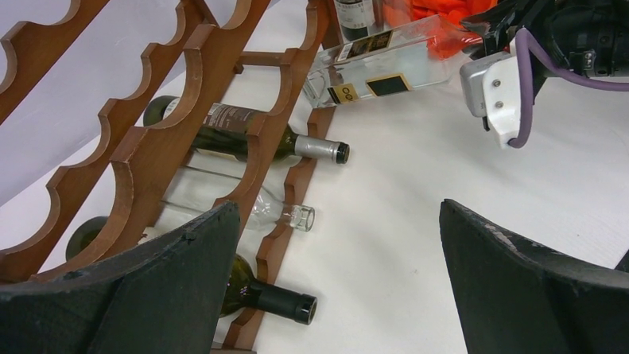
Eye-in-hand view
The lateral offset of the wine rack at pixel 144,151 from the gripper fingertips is 12.3 cm to the left.
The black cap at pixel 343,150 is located 29.6 cm from the end effector's fingertips.
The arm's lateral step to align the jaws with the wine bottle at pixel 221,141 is 15.7 cm to the left.
